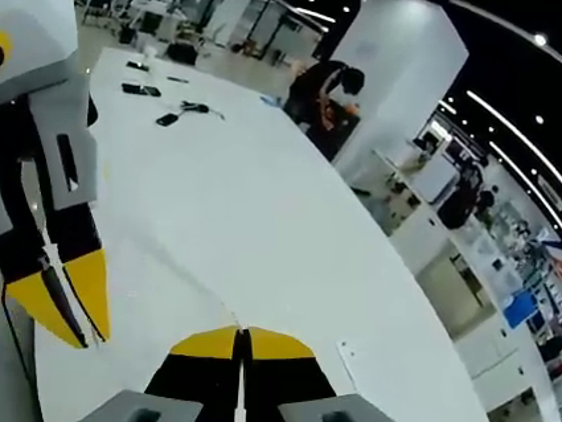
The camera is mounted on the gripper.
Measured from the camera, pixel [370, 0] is 265 centimeters away.
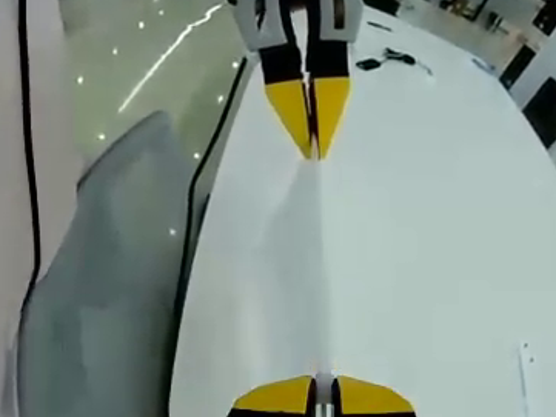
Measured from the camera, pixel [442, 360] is 41 centimeters away.
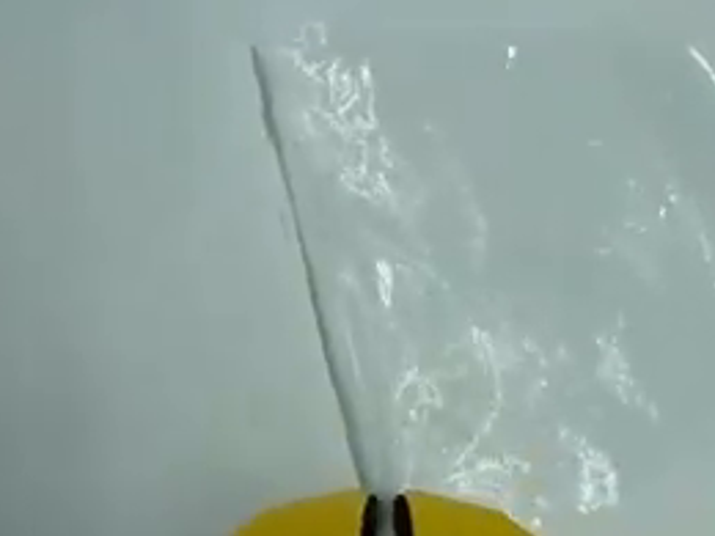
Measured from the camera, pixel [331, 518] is 10 centimeters away.
